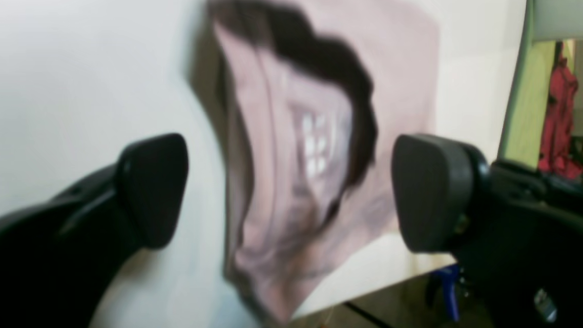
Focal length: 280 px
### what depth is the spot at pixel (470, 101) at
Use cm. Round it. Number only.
38

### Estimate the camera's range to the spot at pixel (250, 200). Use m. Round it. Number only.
0.16

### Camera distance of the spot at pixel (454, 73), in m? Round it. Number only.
0.35

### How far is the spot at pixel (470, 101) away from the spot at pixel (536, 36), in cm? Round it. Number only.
27

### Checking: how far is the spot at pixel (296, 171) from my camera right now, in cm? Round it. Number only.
16

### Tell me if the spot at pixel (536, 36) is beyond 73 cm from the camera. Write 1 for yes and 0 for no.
0

